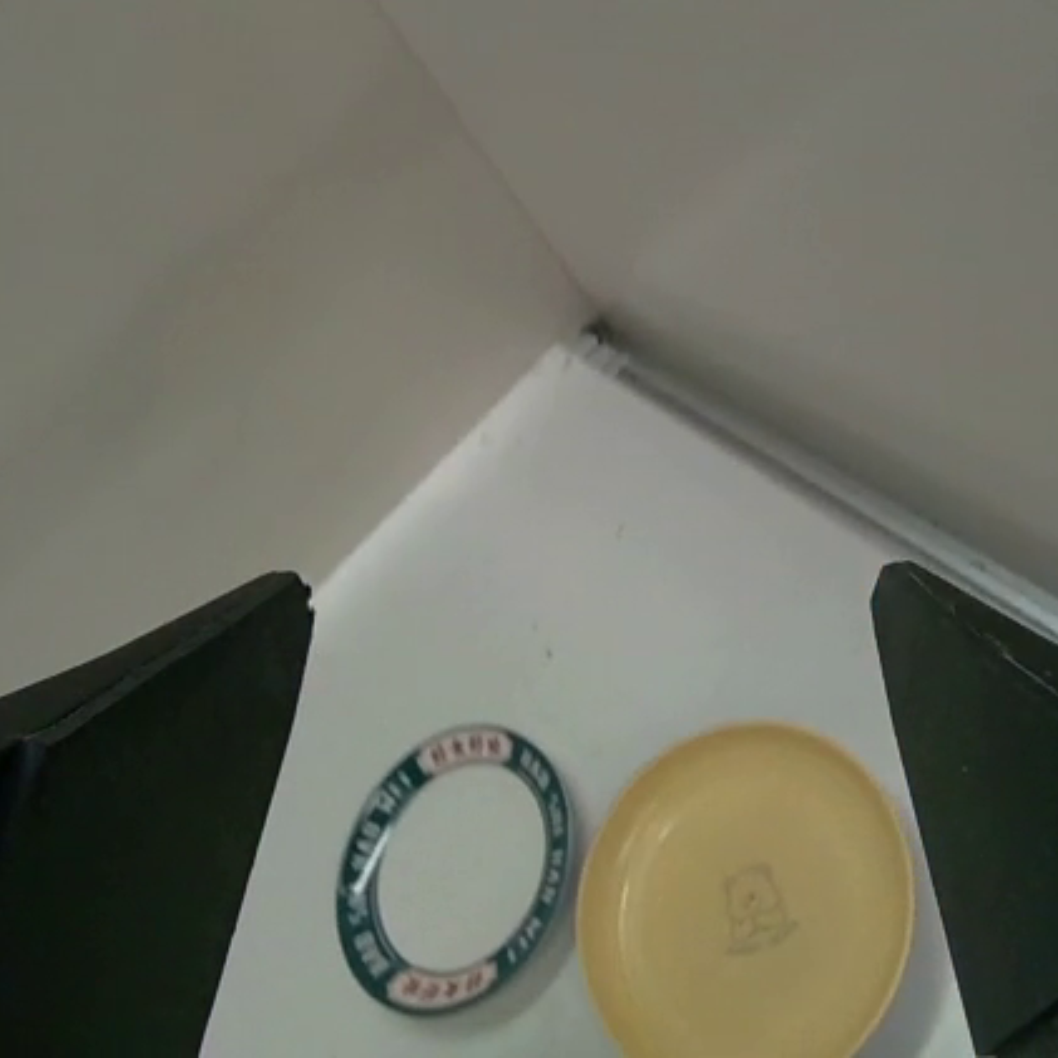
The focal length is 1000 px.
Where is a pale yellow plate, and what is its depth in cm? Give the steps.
Position in the image: (750, 875)
Edges: (581, 890), (910, 890)
Apparent span = 910 − 581 = 329 px
True span ≈ 18.8 cm
Depth = focal length × true span ÷ apparent span = 1000 × 18.8 ÷ 329 = 57.1 cm
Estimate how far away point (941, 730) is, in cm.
11.8
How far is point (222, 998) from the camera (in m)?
0.680
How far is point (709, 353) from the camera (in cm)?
77.7
